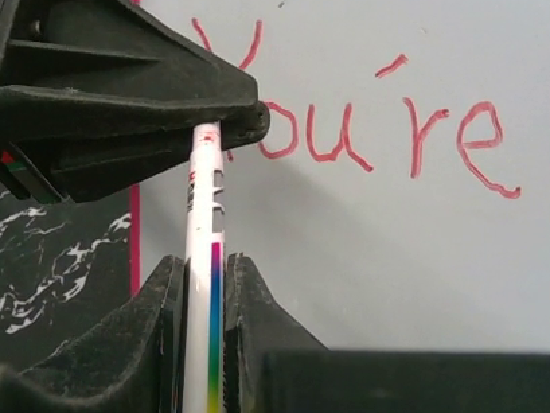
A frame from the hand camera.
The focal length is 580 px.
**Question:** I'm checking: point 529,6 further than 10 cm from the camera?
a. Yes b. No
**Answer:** a

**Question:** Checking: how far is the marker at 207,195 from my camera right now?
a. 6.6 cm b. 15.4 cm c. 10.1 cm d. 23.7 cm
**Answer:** b

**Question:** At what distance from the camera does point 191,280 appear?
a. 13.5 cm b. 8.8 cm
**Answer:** a

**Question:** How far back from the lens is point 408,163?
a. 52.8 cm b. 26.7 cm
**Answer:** b

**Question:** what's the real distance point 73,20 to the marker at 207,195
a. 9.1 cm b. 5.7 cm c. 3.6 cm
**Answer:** a

